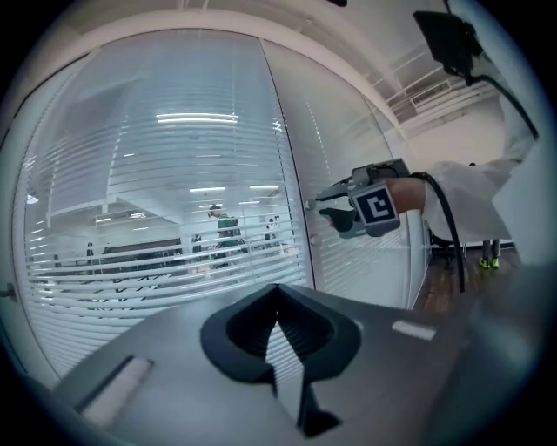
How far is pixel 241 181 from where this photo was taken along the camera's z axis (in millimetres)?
261

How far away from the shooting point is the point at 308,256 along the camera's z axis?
311 millimetres

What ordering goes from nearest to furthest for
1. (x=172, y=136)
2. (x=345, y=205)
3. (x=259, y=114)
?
1. (x=172, y=136)
2. (x=259, y=114)
3. (x=345, y=205)

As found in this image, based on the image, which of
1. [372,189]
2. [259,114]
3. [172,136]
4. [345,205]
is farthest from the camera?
[345,205]

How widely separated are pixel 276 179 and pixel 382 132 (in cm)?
108.2

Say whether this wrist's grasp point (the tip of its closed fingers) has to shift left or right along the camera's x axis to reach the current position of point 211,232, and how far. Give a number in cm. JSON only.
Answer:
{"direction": "left", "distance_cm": 12.9}

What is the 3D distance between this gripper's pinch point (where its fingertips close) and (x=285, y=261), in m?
0.18

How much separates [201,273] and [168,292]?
75 millimetres

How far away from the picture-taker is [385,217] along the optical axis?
0.467 feet

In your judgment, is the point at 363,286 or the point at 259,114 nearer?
the point at 259,114

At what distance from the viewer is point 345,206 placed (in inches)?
15.41

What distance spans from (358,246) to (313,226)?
0.21 metres

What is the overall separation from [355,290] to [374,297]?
0.597 ft

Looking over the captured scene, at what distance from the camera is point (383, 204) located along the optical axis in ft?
0.45

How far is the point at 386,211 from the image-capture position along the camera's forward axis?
0.453 feet

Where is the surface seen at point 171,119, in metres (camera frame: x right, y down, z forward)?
(-0.236, -0.233, 0.202)

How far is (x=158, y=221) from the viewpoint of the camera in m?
0.19

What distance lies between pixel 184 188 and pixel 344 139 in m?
0.57

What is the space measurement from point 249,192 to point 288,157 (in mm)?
148

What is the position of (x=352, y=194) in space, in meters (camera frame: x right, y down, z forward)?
(0.107, -0.040, 0.166)

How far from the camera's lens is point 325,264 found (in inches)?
13.15

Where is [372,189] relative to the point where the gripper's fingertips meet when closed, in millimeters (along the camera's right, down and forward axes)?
(114, -96, 33)

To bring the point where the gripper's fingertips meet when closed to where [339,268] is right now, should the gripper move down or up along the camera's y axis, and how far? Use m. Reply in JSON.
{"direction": "down", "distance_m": 0.084}

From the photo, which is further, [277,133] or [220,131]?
[277,133]

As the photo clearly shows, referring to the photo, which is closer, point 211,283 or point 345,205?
point 211,283

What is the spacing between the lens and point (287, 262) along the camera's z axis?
0.29m

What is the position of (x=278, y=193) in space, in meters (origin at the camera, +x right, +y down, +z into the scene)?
(0.003, -0.066, 0.294)
